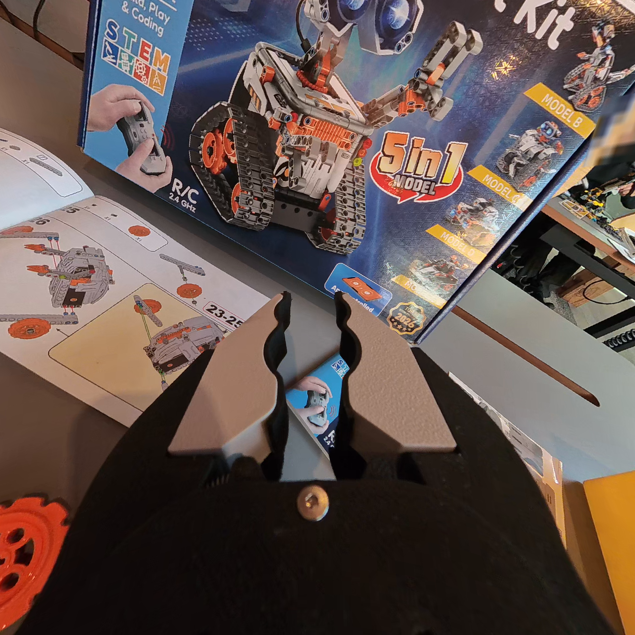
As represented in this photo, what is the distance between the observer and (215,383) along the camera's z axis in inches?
3.17

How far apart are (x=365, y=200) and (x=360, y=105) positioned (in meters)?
0.06

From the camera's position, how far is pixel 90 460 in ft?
0.43

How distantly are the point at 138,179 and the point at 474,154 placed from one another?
247 millimetres

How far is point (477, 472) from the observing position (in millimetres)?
58

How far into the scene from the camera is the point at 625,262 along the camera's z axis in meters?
1.21

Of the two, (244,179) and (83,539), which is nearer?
(83,539)

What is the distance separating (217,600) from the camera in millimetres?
40

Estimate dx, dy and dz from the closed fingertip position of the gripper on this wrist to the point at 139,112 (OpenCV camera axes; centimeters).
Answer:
(-12.7, -13.5, 4.0)

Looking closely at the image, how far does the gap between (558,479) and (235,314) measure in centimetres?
32.0

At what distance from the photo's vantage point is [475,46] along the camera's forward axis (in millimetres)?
153

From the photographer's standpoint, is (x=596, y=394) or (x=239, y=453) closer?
(x=239, y=453)

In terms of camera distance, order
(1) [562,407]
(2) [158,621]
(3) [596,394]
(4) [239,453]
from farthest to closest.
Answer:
(3) [596,394]
(1) [562,407]
(4) [239,453]
(2) [158,621]

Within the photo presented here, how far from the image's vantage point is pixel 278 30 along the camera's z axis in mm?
163

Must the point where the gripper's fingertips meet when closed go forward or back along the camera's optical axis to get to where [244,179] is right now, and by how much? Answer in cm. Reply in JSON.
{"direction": "forward", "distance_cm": 4.6}

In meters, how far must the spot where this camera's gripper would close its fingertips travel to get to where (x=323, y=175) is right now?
0.10

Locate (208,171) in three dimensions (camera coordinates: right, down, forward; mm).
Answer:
(-82, -110, 201)

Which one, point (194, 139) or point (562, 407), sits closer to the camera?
point (194, 139)

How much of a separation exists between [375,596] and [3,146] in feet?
1.05

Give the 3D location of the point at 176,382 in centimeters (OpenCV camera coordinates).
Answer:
(-4.3, 2.0, 8.1)

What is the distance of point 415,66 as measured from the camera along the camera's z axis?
16.0 centimetres

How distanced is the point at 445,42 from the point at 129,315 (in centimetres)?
25.3

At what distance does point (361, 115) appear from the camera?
0.567 ft

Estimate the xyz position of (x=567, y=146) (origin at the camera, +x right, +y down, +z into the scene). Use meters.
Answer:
(0.154, -0.106, 0.165)

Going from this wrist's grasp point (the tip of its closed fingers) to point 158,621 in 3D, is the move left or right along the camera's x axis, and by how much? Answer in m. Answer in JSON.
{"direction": "left", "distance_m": 0.021}

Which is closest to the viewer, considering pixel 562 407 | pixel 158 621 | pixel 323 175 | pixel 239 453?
pixel 158 621

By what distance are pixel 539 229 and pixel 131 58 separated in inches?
71.74
